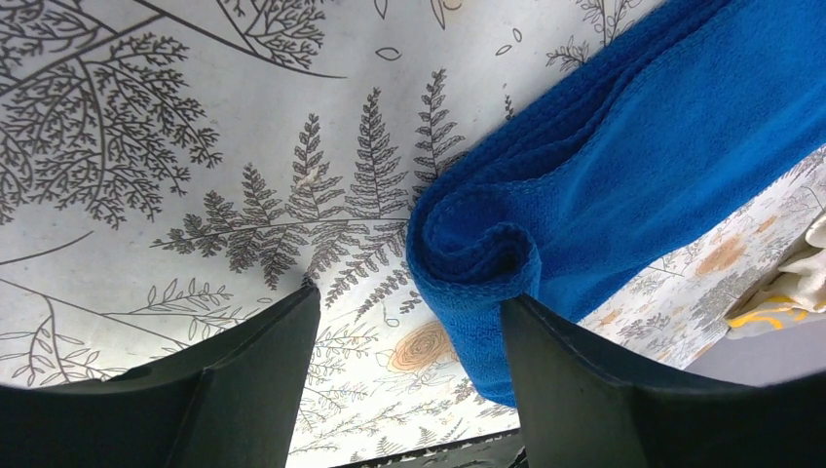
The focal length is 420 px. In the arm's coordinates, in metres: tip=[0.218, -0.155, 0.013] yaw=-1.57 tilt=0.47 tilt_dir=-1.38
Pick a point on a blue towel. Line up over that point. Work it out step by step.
Blue towel: at (681, 121)
Spot straight below the gripper: (389, 263)
Offset right in the image ≈ 0.122 m
Offset up in the image ≈ 0.037 m
Image right, in the arm's axes = (cos(yaw), sin(yaw)) = (cos(-1.57), sin(-1.57)) = (0.001, -1.000)
Image up, in the arm's axes = (-sin(yaw), cos(yaw)) = (1.000, 0.001)
Move = offset right × image right + offset up × image up = 0.122 × (0.001, -1.000) + 0.037 × (1.000, 0.001) = (0.037, -0.122) m
Target = tip + move = (0.218, -0.155) + (0.037, -0.122) = (0.255, -0.277) m
Length of the move = √(0.037² + (-0.122)²) = 0.127 m
Lined up before moving (within 0.02 m)? 0.127 ≥ 0.02, so no
